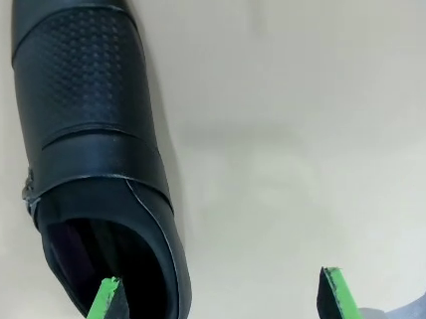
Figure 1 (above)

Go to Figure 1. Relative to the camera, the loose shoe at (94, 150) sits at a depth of 6.2in.
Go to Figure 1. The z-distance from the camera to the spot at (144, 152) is 6.9in.
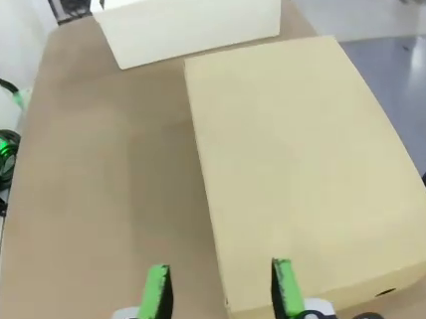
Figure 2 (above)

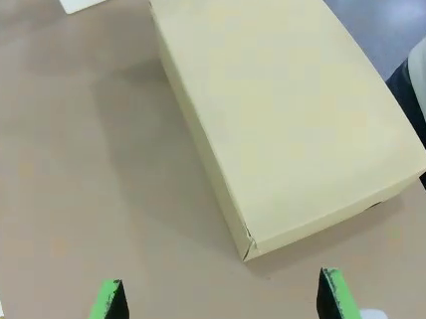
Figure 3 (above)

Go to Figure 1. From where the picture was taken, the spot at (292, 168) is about 10.2in away.
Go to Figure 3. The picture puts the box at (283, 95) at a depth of 14.6in.
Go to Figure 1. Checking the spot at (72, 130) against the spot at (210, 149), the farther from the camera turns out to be the spot at (210, 149).
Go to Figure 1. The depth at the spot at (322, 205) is 10.7in.
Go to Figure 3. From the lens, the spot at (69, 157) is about 18.9in away.
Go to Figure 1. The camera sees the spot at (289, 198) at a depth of 10.5in.
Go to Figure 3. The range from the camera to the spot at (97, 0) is 23.6in.
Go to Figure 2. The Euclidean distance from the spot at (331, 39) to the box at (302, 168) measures 9.0in.
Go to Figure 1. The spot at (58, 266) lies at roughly 6.9in from the camera.
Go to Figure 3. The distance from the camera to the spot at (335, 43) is 15.8in.
